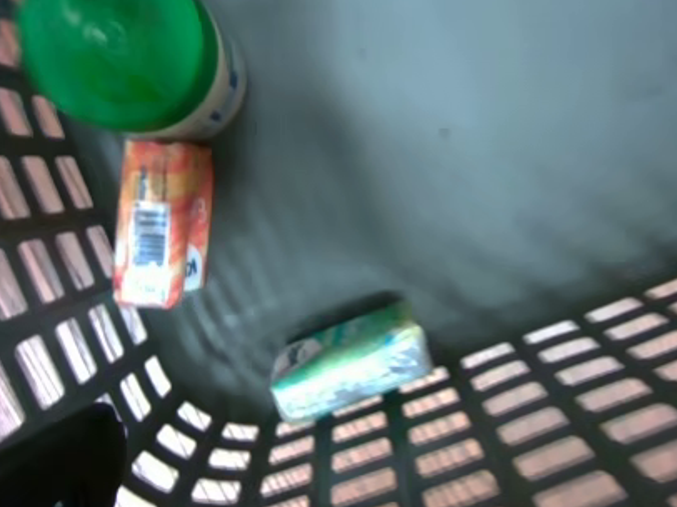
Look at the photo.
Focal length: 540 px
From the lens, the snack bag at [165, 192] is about 23.4 cm away.
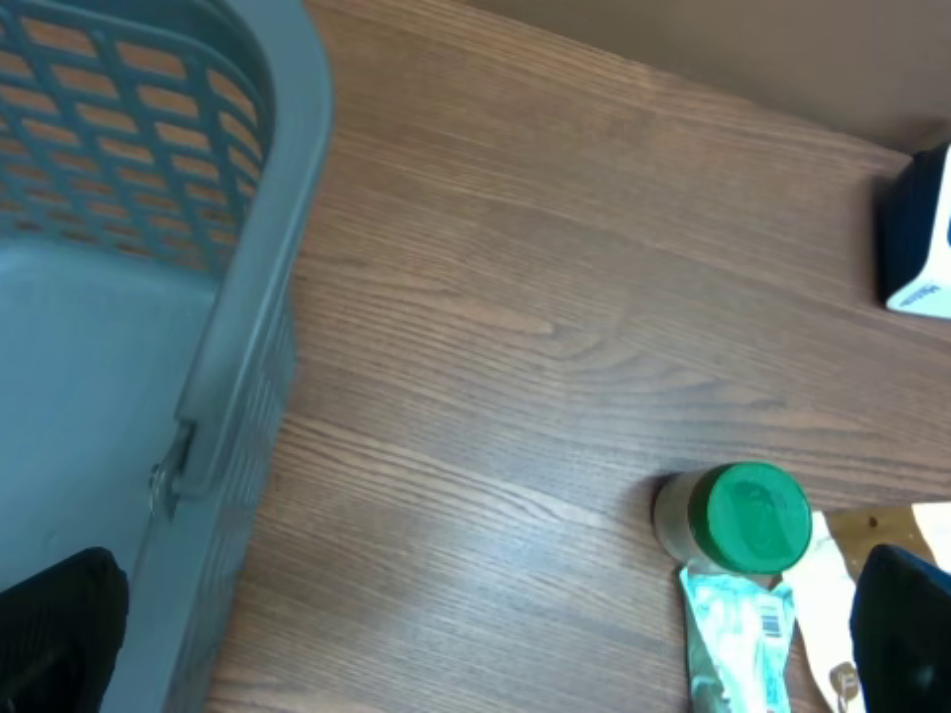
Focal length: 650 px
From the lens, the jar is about 37.6 cm away.
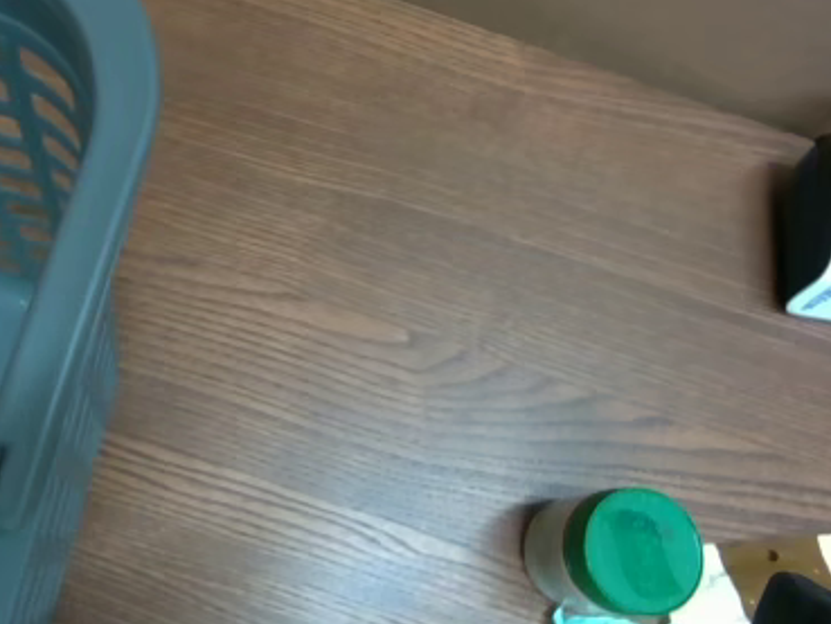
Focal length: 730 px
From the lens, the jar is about 37.6 cm away.
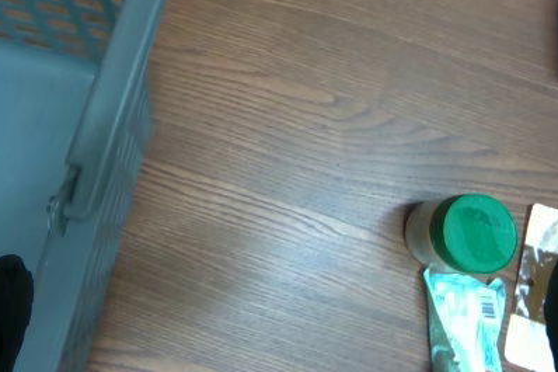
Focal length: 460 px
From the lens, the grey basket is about 41.4 cm away.
